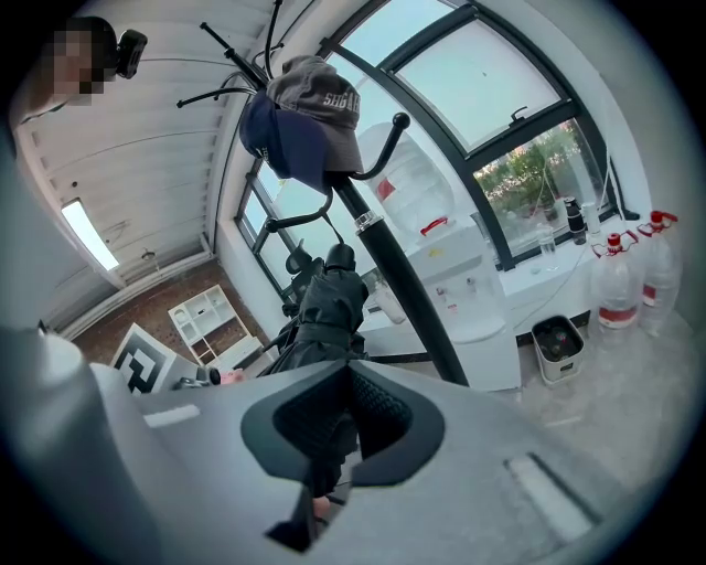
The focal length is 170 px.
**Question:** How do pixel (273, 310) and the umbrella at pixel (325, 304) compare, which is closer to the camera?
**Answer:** Looks like the umbrella at pixel (325, 304).

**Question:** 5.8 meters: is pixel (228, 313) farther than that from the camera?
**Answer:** No.

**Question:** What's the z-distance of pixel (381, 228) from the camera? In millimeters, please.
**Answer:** That's 242 millimeters.

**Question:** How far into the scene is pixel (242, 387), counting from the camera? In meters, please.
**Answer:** I'd estimate 0.062 meters.

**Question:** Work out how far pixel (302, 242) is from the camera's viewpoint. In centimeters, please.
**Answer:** It's about 105.8 centimeters away.

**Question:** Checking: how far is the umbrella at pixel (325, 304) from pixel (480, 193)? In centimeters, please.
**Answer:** ~105.6 centimeters

